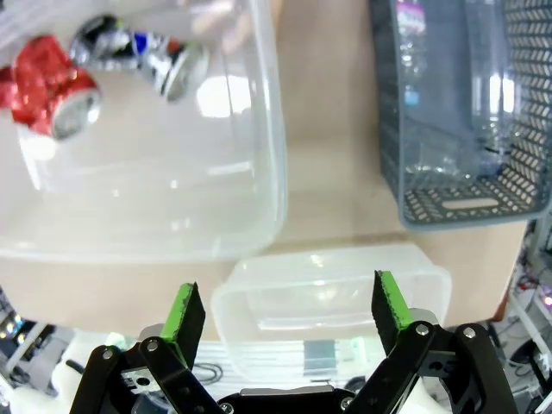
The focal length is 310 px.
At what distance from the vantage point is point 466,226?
0.963ft

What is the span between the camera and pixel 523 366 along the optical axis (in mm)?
1719

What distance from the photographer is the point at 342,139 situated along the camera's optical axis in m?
0.387

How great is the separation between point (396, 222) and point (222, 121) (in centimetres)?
28.0

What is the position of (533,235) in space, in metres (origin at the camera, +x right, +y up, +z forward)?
(1.390, -0.118, 1.279)

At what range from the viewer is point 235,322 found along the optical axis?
0.465 m

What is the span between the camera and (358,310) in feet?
1.683

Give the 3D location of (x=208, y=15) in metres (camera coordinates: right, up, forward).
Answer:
(-0.079, 0.230, 0.307)

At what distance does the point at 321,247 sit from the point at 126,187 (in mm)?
300

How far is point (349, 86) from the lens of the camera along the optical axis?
35.8cm

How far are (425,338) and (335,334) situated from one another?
0.491 m

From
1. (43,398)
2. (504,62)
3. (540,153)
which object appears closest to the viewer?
(540,153)

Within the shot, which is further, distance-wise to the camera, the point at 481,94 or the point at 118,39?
the point at 481,94

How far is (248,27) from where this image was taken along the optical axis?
0.315 metres

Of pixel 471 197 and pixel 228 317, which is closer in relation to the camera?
pixel 471 197

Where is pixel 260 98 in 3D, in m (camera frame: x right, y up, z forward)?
(-0.019, 0.137, 0.358)

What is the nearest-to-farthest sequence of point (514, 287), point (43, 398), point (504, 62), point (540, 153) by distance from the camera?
point (540, 153), point (504, 62), point (43, 398), point (514, 287)

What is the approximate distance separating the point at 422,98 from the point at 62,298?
777mm

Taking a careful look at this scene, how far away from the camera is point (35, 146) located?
0.396 meters

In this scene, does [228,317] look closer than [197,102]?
No

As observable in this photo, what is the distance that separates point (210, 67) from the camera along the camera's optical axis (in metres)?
0.341

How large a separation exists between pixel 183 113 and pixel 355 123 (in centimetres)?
21.9

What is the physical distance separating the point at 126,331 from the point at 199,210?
385 millimetres
